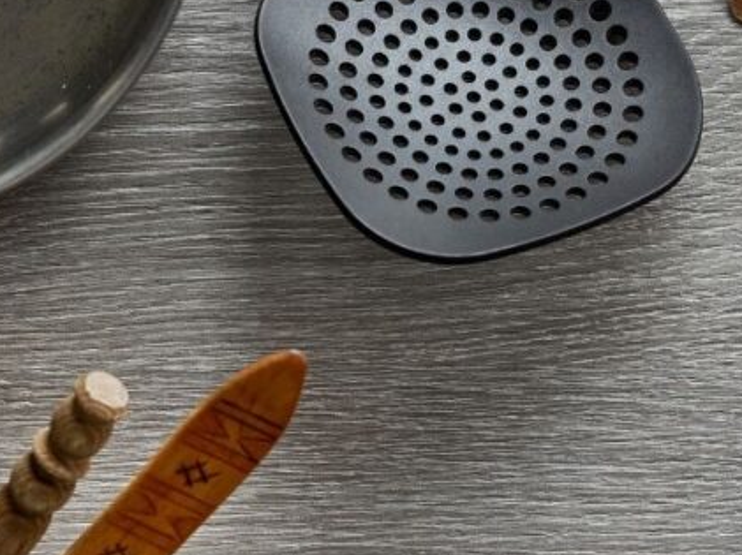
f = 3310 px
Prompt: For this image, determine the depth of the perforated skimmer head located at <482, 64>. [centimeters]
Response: 79.1 cm

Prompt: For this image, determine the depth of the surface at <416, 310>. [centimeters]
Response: 79.9 cm

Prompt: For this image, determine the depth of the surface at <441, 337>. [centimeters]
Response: 79.9 cm

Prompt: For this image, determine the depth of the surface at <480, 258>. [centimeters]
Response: 77.6 cm

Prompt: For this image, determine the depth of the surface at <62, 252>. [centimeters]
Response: 79.1 cm

